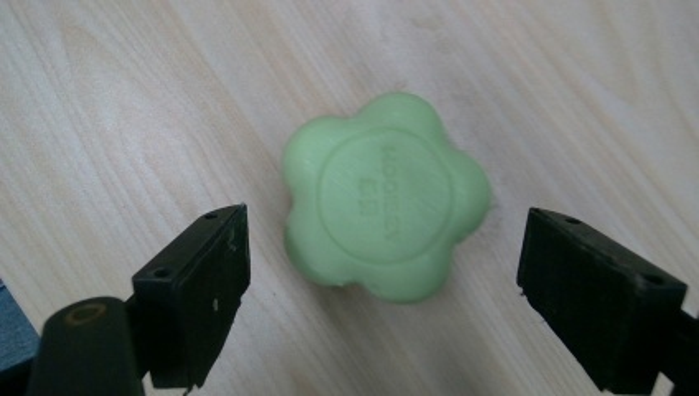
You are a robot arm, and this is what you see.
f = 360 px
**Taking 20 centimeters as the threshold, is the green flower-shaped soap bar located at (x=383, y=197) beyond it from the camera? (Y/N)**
N.

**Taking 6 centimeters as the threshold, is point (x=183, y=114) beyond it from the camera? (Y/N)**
Y.

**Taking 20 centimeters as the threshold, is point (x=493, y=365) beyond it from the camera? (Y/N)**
N.

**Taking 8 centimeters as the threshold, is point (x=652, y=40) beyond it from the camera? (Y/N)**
Y.

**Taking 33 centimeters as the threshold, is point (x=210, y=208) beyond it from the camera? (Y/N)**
N.

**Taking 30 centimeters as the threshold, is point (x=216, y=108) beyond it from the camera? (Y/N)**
N.

